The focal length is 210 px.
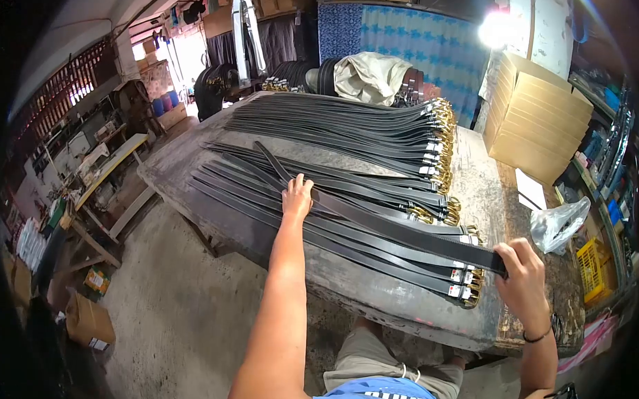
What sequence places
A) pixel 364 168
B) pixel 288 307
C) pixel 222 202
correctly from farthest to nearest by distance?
pixel 364 168, pixel 222 202, pixel 288 307

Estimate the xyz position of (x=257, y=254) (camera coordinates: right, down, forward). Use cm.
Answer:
(-18.4, 16.3, 60.4)

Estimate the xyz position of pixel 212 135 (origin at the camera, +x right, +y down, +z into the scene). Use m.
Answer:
(-0.645, -0.385, 1.124)

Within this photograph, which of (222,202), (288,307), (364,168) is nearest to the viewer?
(288,307)

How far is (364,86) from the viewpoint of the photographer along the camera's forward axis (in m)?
1.275

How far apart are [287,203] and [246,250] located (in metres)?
0.205

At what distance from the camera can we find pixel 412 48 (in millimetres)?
1755

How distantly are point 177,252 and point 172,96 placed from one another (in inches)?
146.40

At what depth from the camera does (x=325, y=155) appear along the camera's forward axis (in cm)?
92.1

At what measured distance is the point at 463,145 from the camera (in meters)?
0.955

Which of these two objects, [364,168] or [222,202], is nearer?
[222,202]

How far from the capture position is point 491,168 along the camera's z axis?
0.827 metres

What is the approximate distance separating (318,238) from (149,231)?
1.871 metres

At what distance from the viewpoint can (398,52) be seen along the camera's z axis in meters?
1.745

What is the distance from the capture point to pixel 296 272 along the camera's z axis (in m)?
0.390

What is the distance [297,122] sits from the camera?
3.510ft

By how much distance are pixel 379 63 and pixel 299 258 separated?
133.7 cm

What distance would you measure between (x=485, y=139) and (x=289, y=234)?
124.0cm

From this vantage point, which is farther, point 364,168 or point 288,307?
point 364,168

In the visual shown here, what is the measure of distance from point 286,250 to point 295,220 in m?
0.116

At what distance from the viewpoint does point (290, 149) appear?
3.163 ft

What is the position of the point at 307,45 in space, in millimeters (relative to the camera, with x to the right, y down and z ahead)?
(-169, -2044, 2278)
